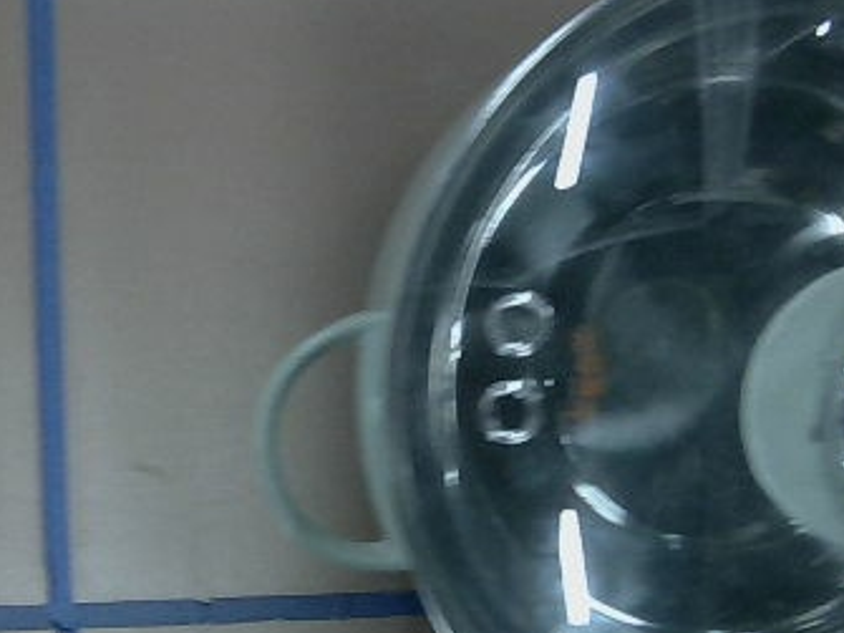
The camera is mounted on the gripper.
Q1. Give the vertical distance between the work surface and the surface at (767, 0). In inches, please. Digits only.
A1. 4.6

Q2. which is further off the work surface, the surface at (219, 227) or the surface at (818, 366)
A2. surface at (818, 366)

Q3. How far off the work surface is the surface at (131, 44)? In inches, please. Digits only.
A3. 0.0

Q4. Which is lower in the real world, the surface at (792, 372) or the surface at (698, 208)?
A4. surface at (698, 208)

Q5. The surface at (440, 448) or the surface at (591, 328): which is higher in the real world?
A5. surface at (440, 448)

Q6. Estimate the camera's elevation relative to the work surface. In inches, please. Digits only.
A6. 17.3

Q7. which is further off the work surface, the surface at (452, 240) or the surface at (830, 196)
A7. surface at (452, 240)

